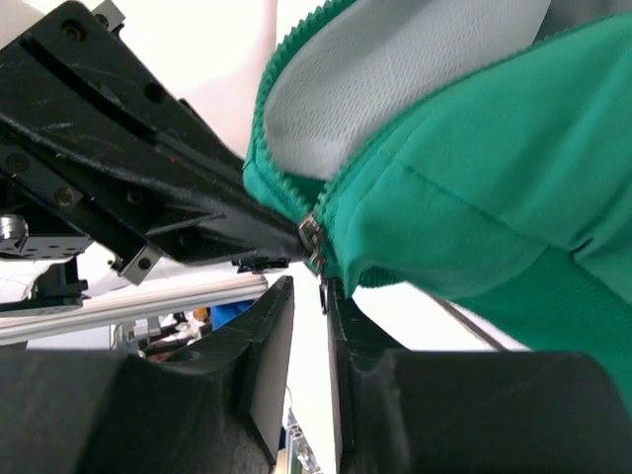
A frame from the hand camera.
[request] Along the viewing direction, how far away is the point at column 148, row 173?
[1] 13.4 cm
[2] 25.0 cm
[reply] 1
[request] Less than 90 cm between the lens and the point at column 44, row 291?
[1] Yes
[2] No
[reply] 1
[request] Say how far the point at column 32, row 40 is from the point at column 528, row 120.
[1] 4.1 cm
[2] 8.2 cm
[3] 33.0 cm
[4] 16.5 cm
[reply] 4
